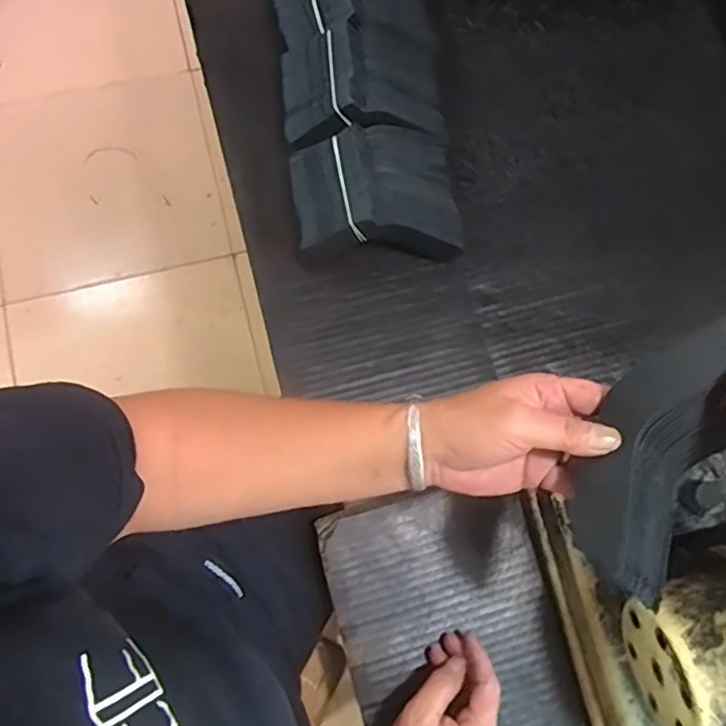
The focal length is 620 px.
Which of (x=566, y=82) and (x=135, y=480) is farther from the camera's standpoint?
(x=566, y=82)

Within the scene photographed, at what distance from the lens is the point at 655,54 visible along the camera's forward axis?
26.79 inches

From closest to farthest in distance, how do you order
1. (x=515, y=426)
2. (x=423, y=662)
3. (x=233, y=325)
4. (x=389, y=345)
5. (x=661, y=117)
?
1. (x=515, y=426)
2. (x=423, y=662)
3. (x=389, y=345)
4. (x=661, y=117)
5. (x=233, y=325)

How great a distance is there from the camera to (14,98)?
143.5cm

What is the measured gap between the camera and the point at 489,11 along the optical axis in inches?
27.10

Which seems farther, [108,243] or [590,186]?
[108,243]

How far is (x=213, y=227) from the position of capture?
139.3cm

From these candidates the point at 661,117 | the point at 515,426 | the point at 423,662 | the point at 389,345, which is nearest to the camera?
the point at 515,426

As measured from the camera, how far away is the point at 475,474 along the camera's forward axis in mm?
383

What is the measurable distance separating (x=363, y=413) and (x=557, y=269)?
32.8cm

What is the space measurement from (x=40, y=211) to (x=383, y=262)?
1089 mm

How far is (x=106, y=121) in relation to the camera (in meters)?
1.44

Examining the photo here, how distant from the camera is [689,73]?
670mm

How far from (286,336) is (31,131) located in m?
1.18

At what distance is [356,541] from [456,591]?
9.5cm

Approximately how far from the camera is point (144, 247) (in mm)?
1375

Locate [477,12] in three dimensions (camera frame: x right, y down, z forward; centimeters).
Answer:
(12.7, -38.7, 68.7)

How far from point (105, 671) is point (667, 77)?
73.8 cm

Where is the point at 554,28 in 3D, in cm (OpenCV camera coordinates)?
(21.1, -36.9, 68.5)

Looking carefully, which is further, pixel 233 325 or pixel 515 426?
pixel 233 325

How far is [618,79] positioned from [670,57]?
0.230ft

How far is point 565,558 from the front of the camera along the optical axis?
1.632 ft

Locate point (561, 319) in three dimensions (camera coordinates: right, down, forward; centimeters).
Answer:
(19.1, -4.2, 59.7)
